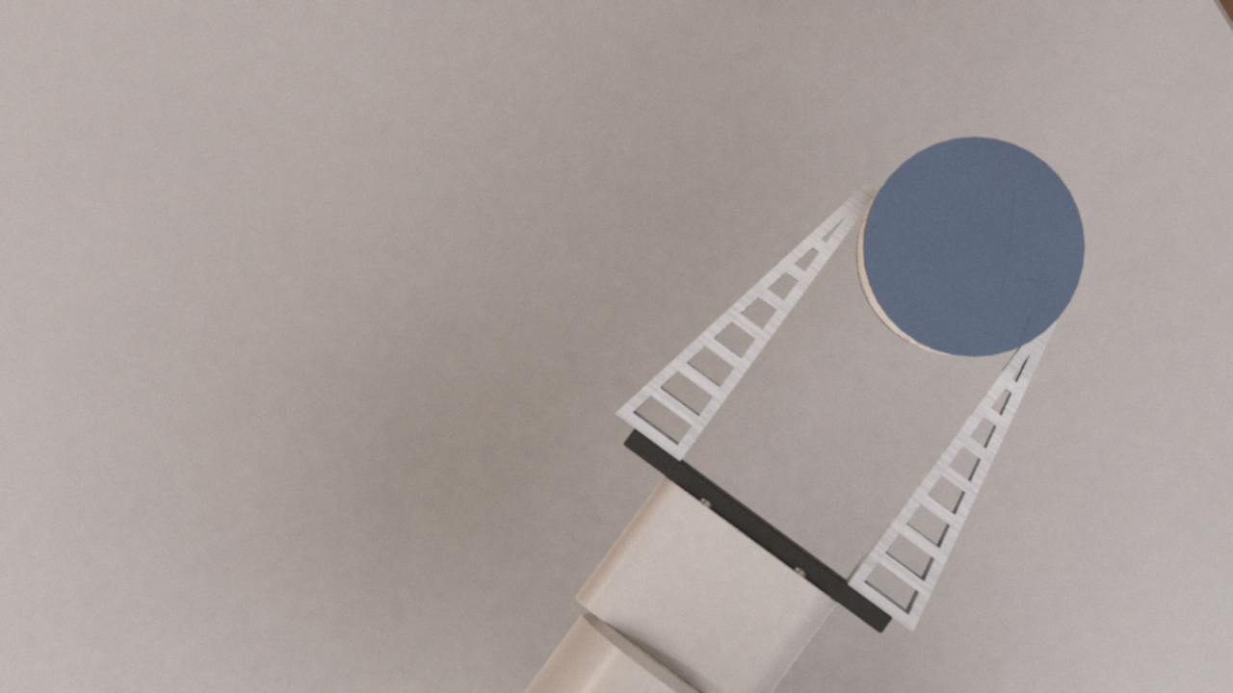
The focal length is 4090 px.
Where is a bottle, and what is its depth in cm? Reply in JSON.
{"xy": [971, 247], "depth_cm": 111.9}
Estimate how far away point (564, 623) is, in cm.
141.8
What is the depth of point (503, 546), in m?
1.421
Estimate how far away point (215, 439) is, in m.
1.429
